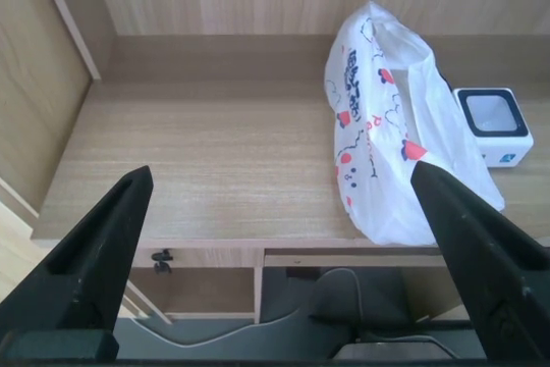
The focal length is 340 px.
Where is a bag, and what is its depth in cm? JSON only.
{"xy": [402, 126], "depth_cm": 32.9}
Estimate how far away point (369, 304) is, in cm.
96.4
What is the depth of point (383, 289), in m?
0.986
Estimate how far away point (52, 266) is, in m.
0.083
